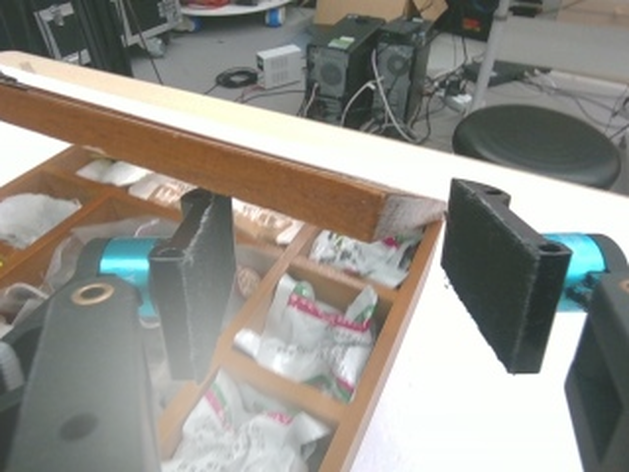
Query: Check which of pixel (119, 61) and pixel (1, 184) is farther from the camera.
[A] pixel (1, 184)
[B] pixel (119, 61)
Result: [B]
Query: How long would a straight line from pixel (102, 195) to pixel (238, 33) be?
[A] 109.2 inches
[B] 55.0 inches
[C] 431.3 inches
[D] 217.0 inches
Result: [A]
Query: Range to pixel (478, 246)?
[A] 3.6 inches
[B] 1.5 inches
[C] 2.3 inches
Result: [A]
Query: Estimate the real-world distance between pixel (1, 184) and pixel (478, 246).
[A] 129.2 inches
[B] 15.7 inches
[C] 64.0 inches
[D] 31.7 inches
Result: [B]
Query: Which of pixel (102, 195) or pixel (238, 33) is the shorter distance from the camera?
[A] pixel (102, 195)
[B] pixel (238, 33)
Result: [A]
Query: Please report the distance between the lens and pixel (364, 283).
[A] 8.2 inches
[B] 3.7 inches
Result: [A]
